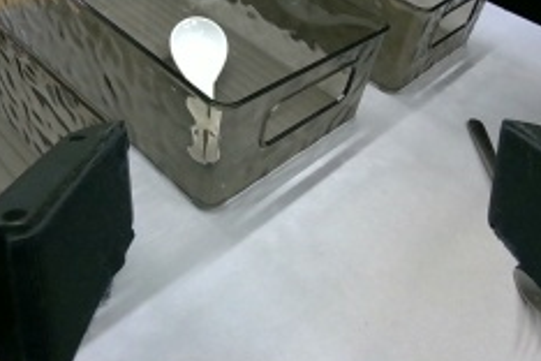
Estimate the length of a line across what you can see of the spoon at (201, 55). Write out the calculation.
Physical size ≈ 3.9 cm
Opposite edges: (172, 45), (222, 62)
Size in the image = √((222 - 172)² + (62 - 45)²) = 53 px
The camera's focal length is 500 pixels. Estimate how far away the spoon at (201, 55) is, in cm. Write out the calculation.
Depth = focal length · physical size / size in the image = 500 · 3.9 / 53 = 36.8 cm
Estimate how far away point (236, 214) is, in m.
0.28
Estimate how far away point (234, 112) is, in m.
0.23
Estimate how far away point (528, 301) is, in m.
0.27
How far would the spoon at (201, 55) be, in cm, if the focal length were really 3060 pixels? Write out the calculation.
Depth = focal length · physical size / size in the image = 3060 · 3.9 / 53 = 225.2 cm
